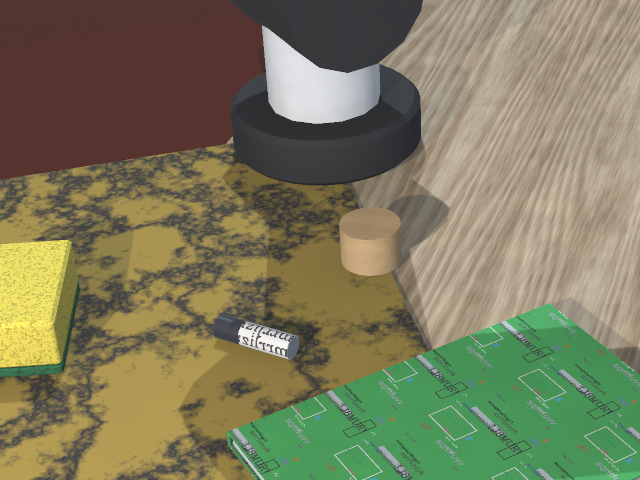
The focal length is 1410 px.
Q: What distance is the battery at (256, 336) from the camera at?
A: 80.3 cm
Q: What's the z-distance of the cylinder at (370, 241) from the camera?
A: 85.6 cm
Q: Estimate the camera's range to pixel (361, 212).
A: 88.3 cm
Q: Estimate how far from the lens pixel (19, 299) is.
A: 80.5 cm
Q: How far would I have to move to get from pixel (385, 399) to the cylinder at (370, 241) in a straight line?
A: 13.3 cm
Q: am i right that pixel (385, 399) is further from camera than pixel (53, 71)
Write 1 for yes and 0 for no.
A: 0
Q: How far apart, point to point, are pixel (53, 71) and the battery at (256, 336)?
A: 265.3 cm
